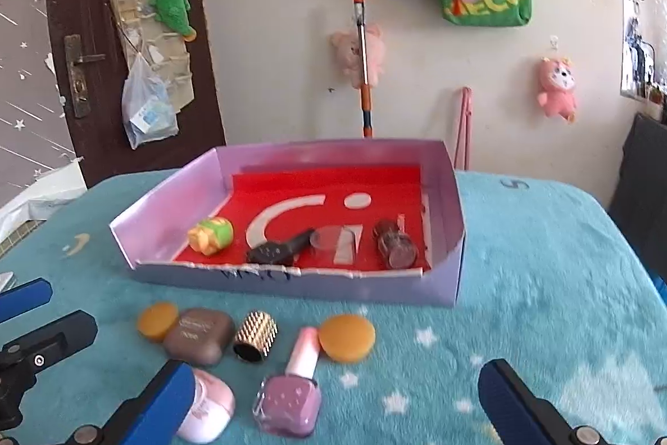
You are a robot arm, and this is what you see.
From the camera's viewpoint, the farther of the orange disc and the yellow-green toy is the yellow-green toy.
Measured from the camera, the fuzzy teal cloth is 9.0 inches away.
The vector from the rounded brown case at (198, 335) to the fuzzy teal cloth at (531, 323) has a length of 9.8 inches.
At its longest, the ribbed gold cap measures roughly 1.5 inches.
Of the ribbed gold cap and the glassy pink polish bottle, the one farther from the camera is the ribbed gold cap.
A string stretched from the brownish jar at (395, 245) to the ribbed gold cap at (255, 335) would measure 5.3 inches.
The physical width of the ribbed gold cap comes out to 1.0 inches.
